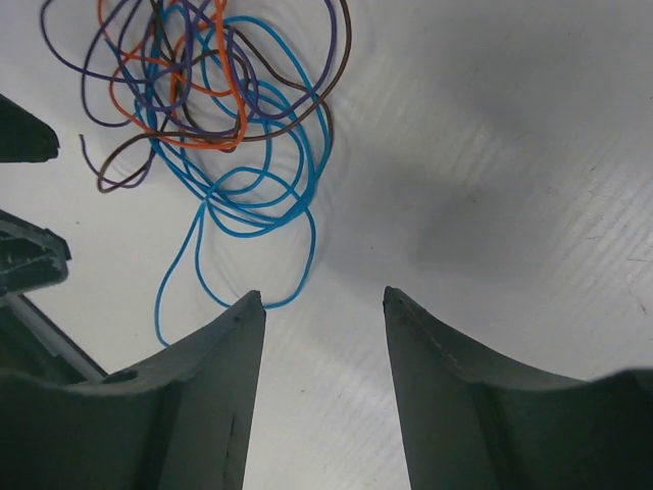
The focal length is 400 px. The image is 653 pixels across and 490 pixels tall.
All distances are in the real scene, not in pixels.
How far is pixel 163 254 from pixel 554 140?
193mm

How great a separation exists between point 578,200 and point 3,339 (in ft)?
1.281

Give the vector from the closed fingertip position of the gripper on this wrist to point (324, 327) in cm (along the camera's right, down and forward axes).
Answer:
(0.0, 1.8, 3.8)

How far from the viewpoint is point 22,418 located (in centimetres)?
3.6

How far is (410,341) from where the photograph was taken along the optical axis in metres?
0.105

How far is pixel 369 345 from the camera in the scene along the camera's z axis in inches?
7.07

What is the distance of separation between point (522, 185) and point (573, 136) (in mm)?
21

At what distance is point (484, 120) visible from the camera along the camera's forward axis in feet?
0.452

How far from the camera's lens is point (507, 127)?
0.135 meters

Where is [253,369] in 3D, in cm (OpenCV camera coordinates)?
(-2.3, 3.7, 12.3)

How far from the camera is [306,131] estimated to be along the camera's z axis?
0.166m

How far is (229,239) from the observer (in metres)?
0.199

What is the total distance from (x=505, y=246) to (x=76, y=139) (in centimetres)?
23.4

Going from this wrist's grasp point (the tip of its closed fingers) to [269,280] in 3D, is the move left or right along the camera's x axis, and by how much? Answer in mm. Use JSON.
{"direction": "left", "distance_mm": 27}

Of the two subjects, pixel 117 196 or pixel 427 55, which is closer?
pixel 427 55

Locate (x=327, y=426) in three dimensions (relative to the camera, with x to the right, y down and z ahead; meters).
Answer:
(0.000, 0.089, 0.202)

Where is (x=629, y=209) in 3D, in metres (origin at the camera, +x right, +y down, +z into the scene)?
(0.097, -0.013, 0.127)

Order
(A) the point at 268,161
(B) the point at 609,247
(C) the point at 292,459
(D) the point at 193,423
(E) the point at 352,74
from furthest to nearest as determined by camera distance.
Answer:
1. (C) the point at 292,459
2. (A) the point at 268,161
3. (E) the point at 352,74
4. (B) the point at 609,247
5. (D) the point at 193,423

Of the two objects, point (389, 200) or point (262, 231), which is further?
point (262, 231)

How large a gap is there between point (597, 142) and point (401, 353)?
0.301 ft

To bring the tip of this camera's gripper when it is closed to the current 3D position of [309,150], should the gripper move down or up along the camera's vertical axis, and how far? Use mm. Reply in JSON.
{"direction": "up", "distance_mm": 59}

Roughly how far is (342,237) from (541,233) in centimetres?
7.6

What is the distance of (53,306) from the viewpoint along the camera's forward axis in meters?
0.281

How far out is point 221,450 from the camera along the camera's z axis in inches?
3.47

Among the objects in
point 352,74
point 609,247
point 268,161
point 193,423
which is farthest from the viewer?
point 268,161

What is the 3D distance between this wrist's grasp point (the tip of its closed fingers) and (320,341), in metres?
0.048

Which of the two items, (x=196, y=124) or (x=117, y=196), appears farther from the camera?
(x=117, y=196)
